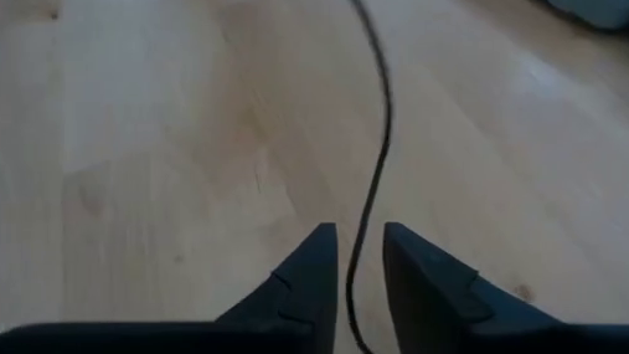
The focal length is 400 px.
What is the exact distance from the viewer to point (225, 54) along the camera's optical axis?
212 millimetres

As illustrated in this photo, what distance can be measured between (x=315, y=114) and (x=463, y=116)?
0.07m

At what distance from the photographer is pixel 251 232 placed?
0.495 ft

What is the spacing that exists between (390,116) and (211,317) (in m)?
0.11

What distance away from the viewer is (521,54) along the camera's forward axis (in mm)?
198

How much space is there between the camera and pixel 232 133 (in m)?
0.18

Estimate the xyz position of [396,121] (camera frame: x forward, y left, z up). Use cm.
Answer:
(17.7, -3.6, 2.5)

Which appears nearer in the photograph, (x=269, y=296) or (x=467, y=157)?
(x=269, y=296)

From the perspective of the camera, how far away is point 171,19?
0.770 feet

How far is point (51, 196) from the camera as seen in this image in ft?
0.55

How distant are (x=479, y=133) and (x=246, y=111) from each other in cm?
10.4

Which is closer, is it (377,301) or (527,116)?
(377,301)

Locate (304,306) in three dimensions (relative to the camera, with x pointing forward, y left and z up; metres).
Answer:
(0.063, 0.002, -0.020)

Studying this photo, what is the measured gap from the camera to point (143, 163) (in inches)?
6.82

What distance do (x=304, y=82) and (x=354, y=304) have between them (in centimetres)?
10.9

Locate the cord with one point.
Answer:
(388, 108)

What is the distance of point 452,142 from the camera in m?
0.17
